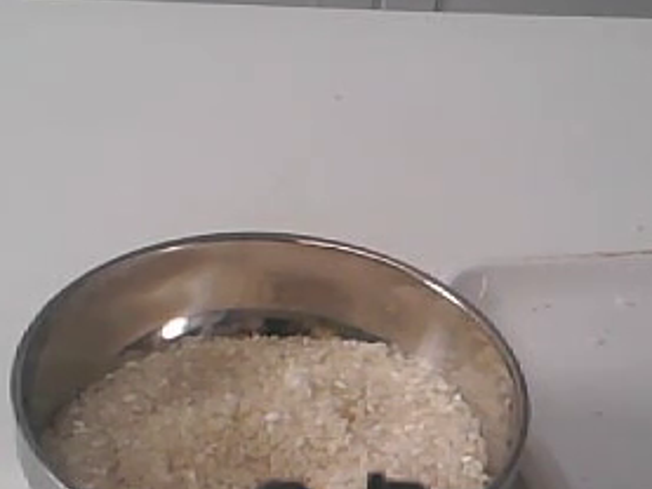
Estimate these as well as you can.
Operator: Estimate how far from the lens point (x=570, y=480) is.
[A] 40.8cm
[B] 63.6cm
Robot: A
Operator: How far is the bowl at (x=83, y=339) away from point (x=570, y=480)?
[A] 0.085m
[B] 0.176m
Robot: B
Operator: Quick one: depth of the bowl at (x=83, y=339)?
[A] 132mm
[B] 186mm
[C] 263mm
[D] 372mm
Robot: D
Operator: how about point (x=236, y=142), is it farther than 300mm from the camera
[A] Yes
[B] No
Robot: A
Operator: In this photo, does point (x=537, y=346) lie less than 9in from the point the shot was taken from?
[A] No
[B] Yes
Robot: A
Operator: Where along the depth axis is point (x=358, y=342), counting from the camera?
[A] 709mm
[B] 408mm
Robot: B
